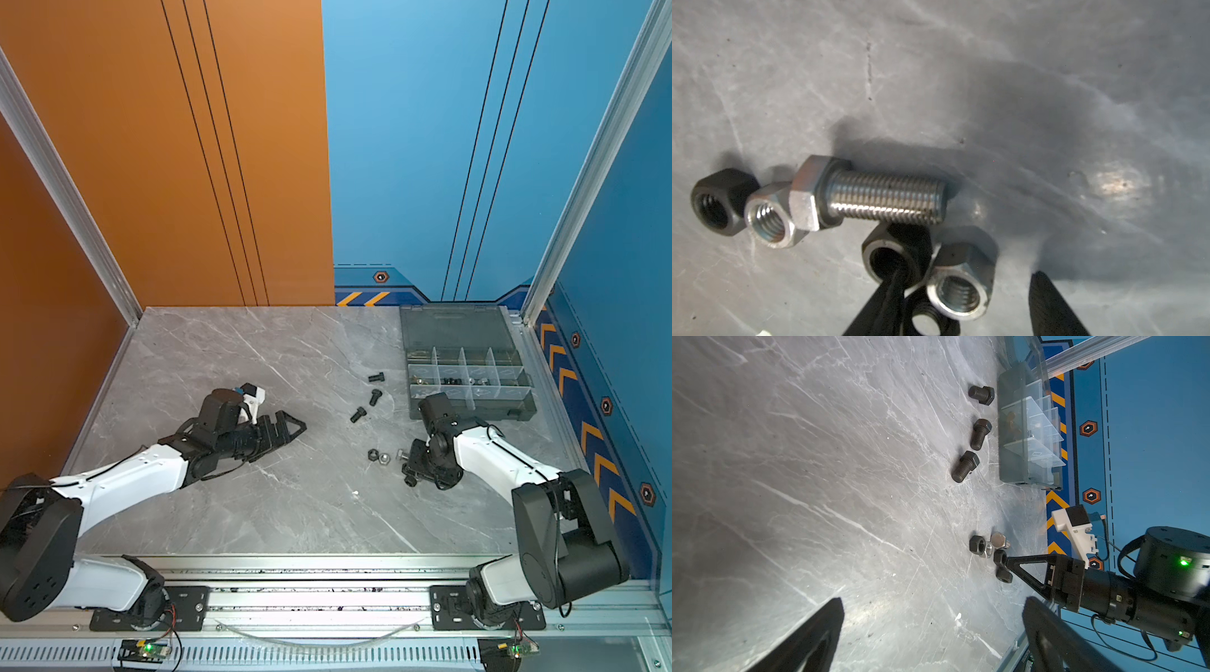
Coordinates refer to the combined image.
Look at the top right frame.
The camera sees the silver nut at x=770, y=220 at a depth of 4.8 in.
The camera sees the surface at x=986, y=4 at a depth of 2.8 in.
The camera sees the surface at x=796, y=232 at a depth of 4.7 in.
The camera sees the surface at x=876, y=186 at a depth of 3.7 in.
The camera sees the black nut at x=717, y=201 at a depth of 5.0 in.
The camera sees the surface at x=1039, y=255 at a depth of 3.9 in.
